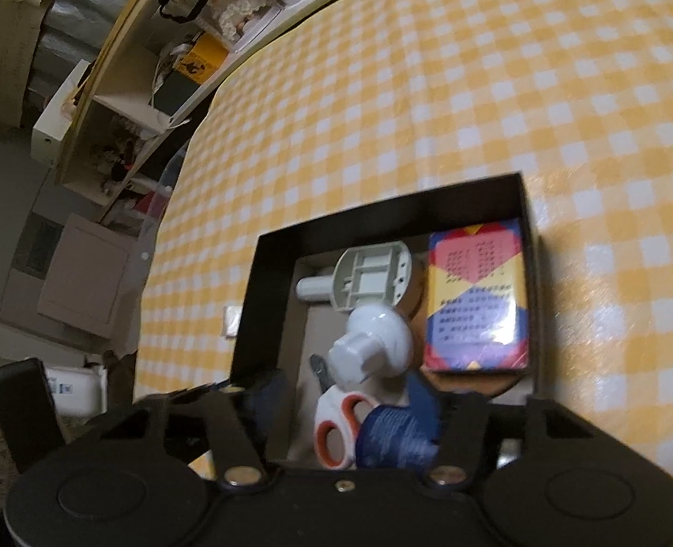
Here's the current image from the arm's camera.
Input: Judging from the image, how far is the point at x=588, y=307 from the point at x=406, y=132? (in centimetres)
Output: 20.9 cm
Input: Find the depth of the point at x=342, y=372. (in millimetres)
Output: 198 mm
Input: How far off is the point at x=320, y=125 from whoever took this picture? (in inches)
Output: 14.4 in
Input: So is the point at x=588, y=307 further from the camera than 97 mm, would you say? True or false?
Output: True
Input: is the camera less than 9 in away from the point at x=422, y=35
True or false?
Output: False
